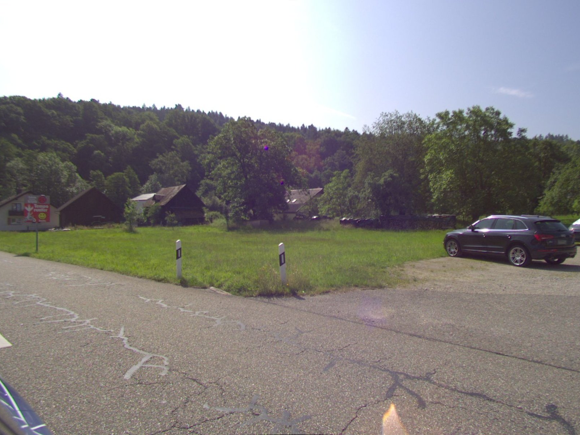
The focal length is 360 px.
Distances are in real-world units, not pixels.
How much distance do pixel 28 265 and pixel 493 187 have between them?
39641 mm

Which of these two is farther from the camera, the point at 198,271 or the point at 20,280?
the point at 198,271

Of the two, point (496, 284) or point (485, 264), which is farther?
point (485, 264)

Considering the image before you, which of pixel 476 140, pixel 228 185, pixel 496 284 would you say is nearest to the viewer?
pixel 496 284

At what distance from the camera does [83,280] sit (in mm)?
9777

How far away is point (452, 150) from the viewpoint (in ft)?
138

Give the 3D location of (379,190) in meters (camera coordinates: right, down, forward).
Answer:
(9.66, -2.81, 38.83)

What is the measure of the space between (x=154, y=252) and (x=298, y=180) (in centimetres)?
3879

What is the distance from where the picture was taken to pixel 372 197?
3923 centimetres

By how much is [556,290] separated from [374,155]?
39564mm

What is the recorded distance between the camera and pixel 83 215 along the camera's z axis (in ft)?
207

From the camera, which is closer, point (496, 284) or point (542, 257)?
point (496, 284)

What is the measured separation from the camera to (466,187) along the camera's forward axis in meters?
35.3

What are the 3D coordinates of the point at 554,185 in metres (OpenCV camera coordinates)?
(35.07, -4.11, 47.33)

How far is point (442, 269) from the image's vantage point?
1117cm

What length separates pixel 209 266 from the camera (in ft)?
42.1

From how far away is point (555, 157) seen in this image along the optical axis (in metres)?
48.6

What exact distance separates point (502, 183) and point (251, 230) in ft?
95.9

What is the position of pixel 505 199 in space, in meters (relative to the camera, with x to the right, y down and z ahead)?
(20.00, -1.63, 33.23)

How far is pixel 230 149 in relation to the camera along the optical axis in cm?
5286

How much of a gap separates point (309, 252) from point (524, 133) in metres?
29.7

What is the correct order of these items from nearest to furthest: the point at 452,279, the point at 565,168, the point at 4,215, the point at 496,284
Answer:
the point at 496,284 → the point at 452,279 → the point at 565,168 → the point at 4,215

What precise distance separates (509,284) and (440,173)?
128 ft
